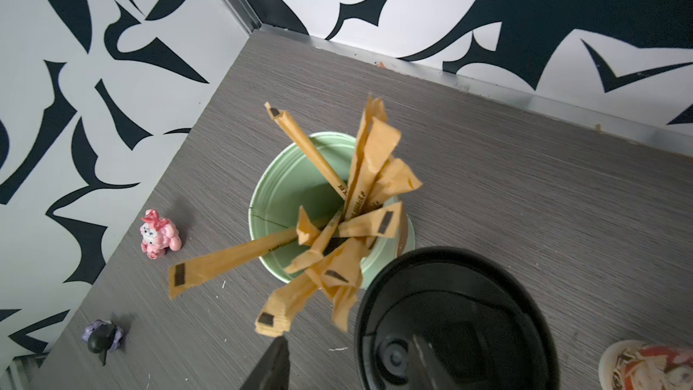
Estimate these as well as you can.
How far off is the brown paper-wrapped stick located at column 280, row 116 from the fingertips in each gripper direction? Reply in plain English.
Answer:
I'd say 5.2 cm left, 5.1 cm up and 12.6 cm forward.
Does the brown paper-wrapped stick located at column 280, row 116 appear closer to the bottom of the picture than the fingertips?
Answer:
No.
